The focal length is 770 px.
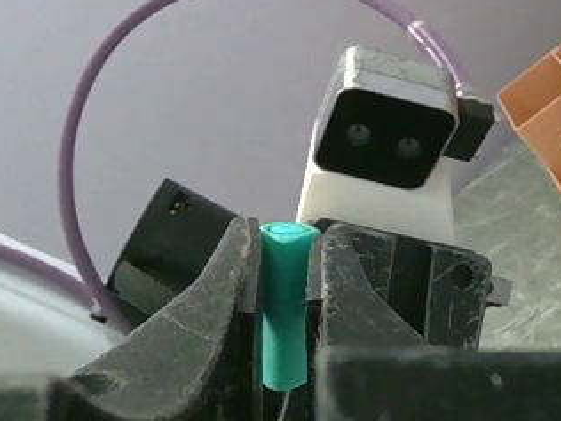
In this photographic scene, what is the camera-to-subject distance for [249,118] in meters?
0.77

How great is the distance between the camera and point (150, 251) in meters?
0.33

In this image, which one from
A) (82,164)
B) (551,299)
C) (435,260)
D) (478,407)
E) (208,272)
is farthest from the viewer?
(82,164)

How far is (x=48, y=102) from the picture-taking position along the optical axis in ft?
2.39

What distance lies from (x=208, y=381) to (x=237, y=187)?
705mm

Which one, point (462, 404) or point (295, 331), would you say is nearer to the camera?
point (462, 404)

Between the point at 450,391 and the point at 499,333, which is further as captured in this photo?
the point at 499,333

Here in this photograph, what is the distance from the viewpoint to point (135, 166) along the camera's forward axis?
75.9 cm

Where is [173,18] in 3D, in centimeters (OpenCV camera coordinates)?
(-10.1, -18.2, 72.7)

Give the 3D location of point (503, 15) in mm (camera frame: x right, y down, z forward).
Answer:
(234, -205, 783)

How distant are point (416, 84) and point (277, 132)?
52.5cm

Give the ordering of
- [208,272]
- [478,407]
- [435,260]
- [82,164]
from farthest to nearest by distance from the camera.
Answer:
[82,164] > [435,260] > [208,272] > [478,407]

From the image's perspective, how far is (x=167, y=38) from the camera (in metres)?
0.73

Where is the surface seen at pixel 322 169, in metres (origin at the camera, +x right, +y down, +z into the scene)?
(0.015, -0.015, 0.270)

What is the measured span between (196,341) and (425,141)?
0.595 ft

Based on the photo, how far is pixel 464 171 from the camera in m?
0.83

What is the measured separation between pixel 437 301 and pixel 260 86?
0.54 meters

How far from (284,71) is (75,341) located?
449 mm

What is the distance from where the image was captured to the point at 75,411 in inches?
1.73

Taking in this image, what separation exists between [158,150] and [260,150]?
9.9cm

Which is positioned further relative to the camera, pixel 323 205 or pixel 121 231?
pixel 121 231

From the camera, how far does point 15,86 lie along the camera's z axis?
0.72 metres

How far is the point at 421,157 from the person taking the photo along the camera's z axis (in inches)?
10.34
